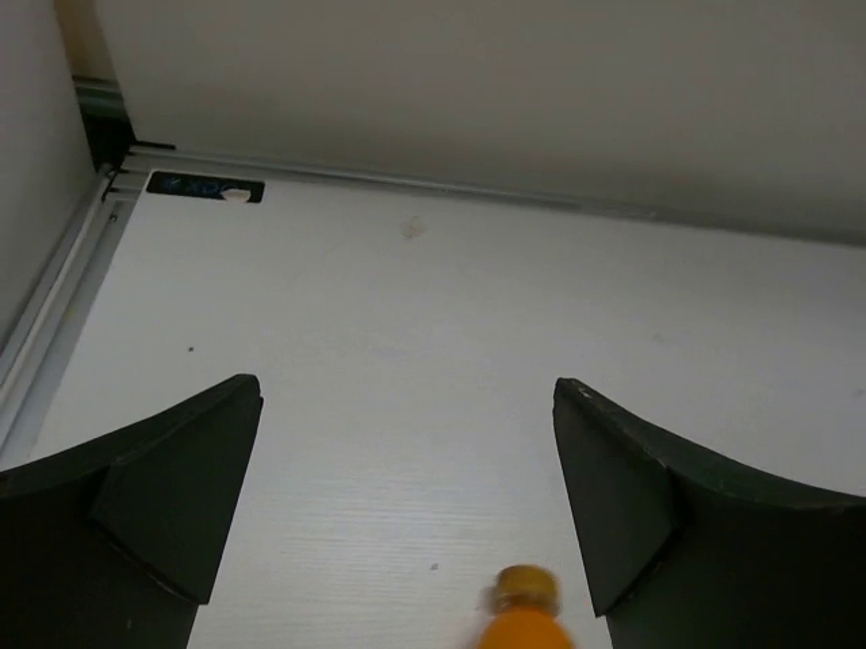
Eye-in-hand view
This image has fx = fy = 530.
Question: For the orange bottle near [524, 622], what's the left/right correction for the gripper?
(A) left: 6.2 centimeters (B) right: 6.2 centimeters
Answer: B

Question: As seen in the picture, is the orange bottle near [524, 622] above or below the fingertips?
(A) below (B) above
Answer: A

